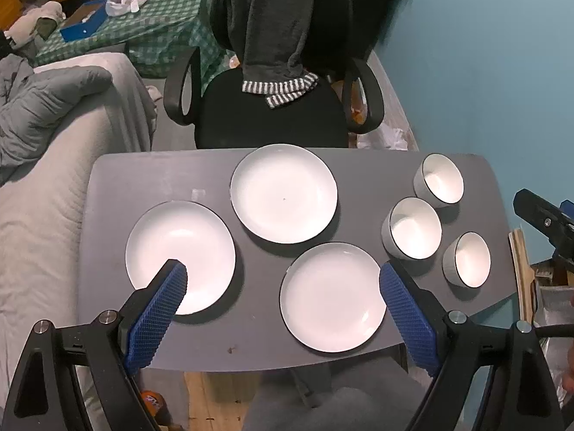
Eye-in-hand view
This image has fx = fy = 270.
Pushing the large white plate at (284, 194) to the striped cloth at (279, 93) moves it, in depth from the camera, farther
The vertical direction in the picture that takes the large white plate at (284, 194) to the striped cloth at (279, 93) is up.
